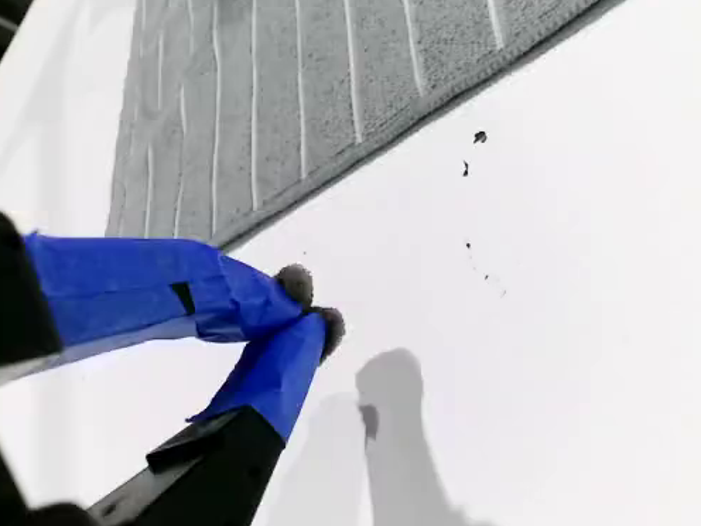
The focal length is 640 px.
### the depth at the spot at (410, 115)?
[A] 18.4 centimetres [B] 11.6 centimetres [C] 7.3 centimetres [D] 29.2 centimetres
A

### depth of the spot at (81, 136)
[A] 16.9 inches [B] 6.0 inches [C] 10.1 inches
A

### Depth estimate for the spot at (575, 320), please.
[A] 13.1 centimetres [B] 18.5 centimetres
A

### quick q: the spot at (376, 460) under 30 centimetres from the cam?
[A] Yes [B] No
A

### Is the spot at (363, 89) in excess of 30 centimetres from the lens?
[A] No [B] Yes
A

